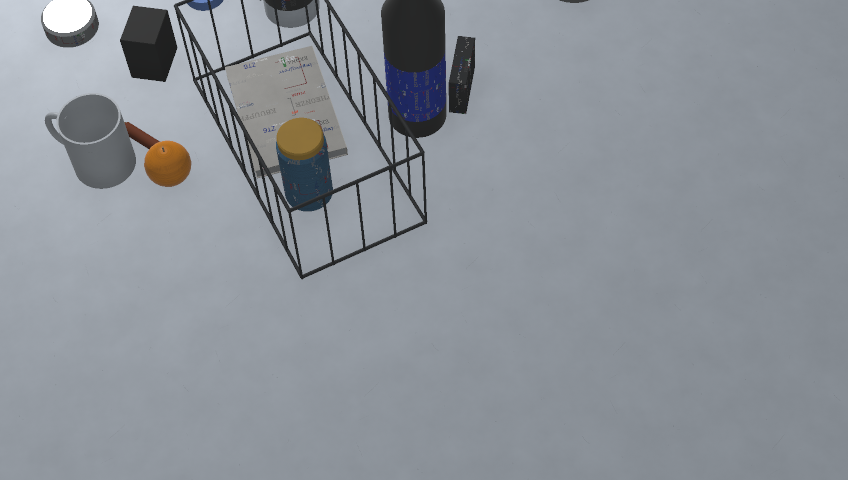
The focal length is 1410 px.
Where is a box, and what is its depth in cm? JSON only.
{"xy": [461, 75], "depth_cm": 207.7}
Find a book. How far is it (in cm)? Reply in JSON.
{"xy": [281, 100], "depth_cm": 212.8}
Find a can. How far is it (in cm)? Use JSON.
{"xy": [69, 22], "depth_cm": 219.9}
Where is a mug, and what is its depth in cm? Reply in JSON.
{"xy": [92, 125], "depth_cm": 208.4}
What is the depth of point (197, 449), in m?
1.850
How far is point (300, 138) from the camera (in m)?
1.936
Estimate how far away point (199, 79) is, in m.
2.174
